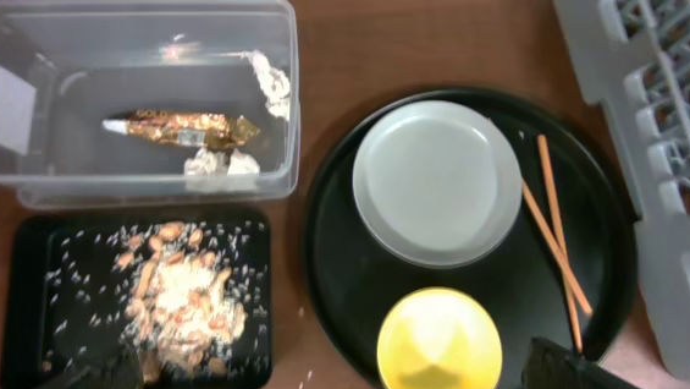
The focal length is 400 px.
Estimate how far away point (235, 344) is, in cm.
41.8
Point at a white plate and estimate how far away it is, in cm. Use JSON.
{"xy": [436, 165], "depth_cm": 45.6}
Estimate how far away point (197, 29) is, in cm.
41.3
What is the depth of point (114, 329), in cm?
41.8
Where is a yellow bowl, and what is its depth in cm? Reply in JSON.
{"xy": [439, 340], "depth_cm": 41.1}
